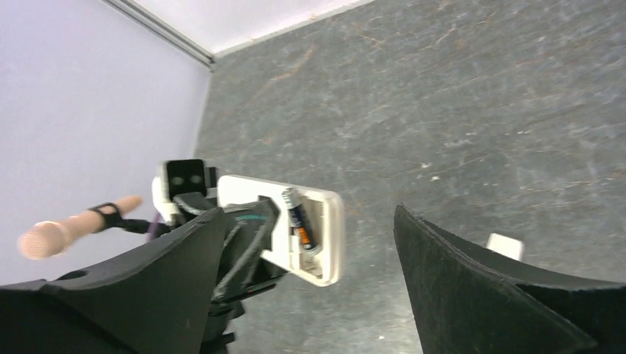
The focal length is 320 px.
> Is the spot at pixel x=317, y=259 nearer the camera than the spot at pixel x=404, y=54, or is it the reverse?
spot at pixel x=317, y=259
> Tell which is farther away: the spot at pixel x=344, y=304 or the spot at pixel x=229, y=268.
spot at pixel x=344, y=304
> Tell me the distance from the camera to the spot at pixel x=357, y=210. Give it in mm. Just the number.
509
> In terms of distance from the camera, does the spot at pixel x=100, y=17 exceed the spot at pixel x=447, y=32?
yes
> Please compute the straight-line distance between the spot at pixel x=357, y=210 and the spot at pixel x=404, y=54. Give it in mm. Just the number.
272
